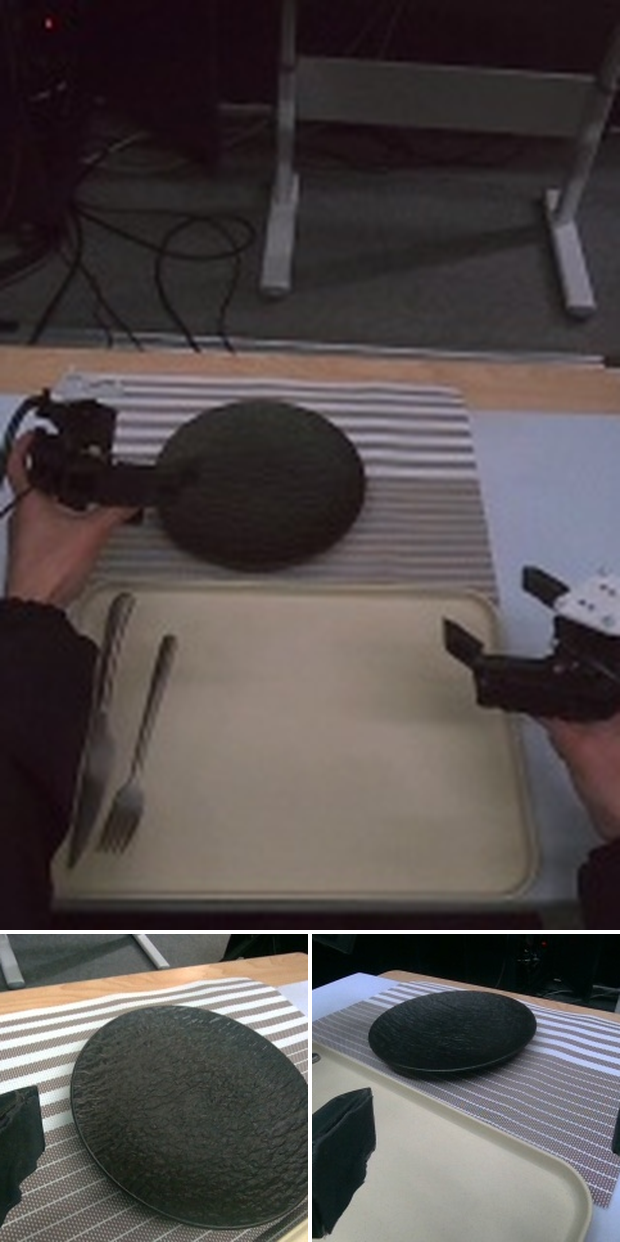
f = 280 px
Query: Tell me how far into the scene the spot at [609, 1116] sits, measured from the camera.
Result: About 246 mm
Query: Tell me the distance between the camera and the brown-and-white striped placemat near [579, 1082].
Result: About 285 mm
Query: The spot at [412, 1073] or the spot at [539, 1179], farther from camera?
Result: The spot at [412, 1073]
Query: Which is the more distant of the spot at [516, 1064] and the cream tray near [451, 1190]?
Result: The spot at [516, 1064]
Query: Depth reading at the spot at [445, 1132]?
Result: About 241 mm
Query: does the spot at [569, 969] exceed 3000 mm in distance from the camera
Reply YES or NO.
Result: NO
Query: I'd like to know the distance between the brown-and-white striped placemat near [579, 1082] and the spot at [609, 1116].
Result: About 51 mm
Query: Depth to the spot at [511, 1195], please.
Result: About 194 mm
